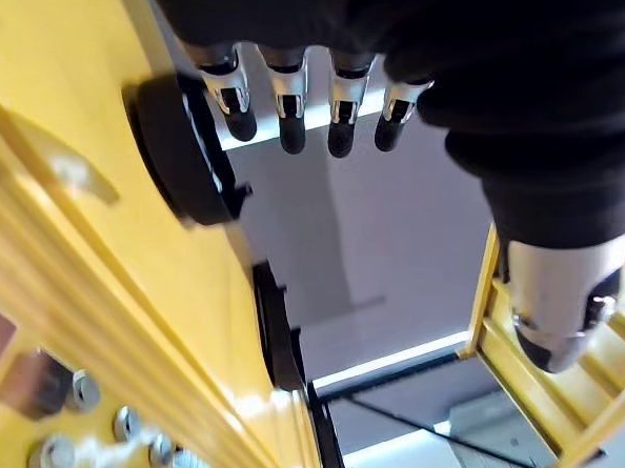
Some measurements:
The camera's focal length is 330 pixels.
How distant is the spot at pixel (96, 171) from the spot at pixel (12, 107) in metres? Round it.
~0.05 metres

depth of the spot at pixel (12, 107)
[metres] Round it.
~0.14 metres

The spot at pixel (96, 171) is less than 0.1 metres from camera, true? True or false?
false

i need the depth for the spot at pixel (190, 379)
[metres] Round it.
~0.23 metres

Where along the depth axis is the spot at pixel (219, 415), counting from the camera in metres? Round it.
~0.26 metres

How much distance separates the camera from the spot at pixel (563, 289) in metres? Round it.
~0.09 metres

